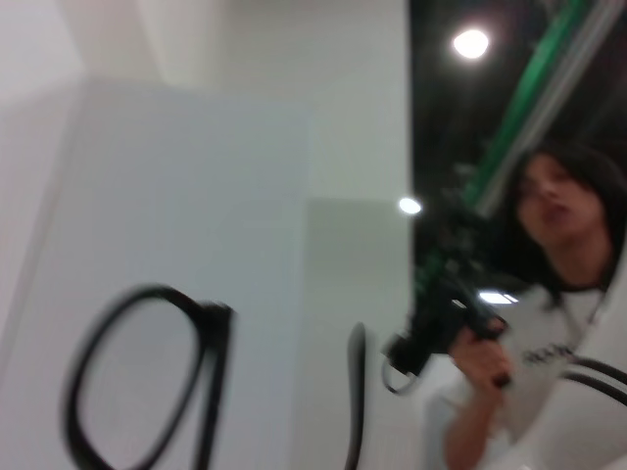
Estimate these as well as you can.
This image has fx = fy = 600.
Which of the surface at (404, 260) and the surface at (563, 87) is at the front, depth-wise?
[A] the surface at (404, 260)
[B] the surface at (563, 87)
[A] the surface at (404, 260)
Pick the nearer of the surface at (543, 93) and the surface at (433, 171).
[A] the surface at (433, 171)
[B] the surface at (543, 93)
[B] the surface at (543, 93)
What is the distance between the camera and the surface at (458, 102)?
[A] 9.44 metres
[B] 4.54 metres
[B] 4.54 metres
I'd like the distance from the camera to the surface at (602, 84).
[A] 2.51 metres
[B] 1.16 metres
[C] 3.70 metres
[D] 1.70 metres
[C] 3.70 metres
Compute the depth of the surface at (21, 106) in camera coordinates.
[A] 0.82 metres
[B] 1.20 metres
[A] 0.82 metres
